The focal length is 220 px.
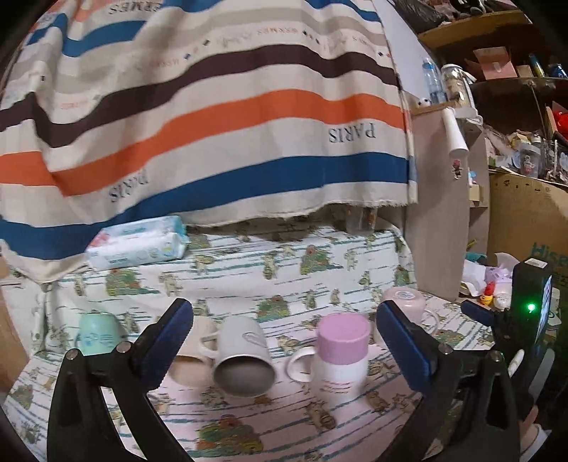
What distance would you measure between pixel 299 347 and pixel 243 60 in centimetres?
57.2

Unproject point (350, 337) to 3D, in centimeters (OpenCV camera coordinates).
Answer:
(7.3, 10.8, 20.9)

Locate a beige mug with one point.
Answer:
[194,359]

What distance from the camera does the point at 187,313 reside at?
10.1 centimetres

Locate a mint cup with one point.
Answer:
[98,334]

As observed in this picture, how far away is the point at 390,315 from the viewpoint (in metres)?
0.090

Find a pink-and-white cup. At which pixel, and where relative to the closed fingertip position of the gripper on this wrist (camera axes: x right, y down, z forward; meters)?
[343, 352], offset (0.065, 0.089, 0.076)

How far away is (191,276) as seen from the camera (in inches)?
14.43

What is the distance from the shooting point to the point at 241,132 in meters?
0.385

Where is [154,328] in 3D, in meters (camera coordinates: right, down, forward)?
(-0.055, 0.039, 0.077)

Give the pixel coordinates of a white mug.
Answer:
(243,359)

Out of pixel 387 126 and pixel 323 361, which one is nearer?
pixel 323 361

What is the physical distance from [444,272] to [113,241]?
2.445 ft

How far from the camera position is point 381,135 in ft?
1.336

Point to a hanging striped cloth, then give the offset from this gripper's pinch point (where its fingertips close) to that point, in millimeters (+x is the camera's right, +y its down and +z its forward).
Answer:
[213, 124], offset (-135, -253, 239)

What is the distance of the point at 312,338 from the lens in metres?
0.368

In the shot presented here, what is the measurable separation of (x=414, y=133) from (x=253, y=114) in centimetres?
42.7

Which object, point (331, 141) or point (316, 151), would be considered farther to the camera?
point (331, 141)

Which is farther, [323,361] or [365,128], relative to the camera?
[365,128]

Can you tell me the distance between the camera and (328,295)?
499 millimetres

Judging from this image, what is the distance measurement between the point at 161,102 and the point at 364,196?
1.620 ft

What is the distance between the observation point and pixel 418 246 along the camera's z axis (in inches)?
20.70

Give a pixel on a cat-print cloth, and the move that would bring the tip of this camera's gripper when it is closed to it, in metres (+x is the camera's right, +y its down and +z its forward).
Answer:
(249, 277), offset (-0.065, 0.042, 0.280)
